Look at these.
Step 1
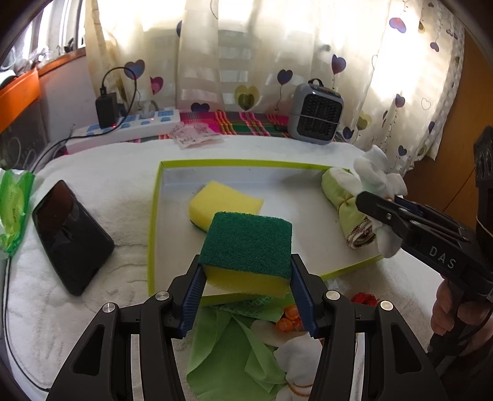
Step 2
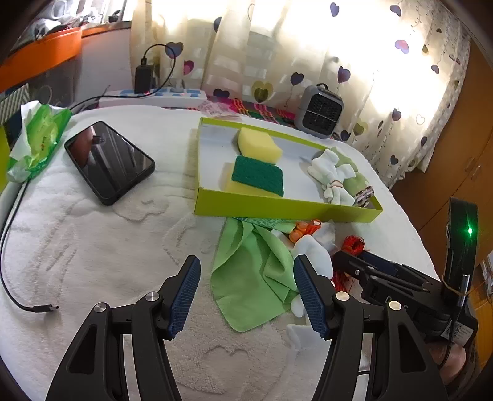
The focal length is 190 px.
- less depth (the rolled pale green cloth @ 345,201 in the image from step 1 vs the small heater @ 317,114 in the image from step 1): The rolled pale green cloth
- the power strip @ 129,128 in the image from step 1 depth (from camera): 281 millimetres
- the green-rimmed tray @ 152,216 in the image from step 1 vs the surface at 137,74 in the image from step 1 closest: The green-rimmed tray @ 152,216 in the image from step 1
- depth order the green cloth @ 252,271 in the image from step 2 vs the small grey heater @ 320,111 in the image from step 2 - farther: The small grey heater
